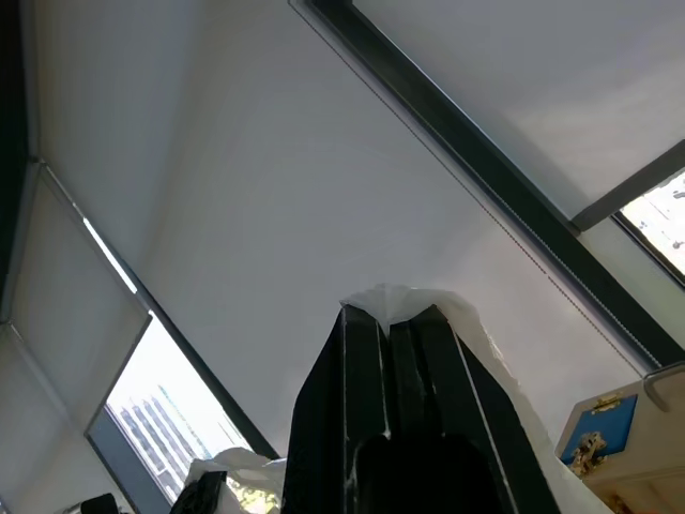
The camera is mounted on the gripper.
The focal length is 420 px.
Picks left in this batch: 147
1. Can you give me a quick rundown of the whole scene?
The camera is tilted, looking up at a pale wall or ceiling crossed by dark beams, with bright windows at the left and right. Dark gripper fingers fill the bottom centre with whitish, plastic-like material around them. At the lower right is a beige item with a blue picture on it and a handle-like loop on top.
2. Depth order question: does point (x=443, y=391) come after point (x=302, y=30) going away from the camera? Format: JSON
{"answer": false}
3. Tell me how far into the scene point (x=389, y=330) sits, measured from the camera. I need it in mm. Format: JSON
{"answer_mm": 84}
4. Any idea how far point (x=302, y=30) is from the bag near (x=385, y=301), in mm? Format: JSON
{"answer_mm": 943}
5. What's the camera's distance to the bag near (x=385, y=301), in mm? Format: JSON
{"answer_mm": 90}
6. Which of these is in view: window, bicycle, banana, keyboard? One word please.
Window
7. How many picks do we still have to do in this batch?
There are 147 picks left in this batch.
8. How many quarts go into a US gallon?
4 quarts
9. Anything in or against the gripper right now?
Whitish, translucent plastic-like material
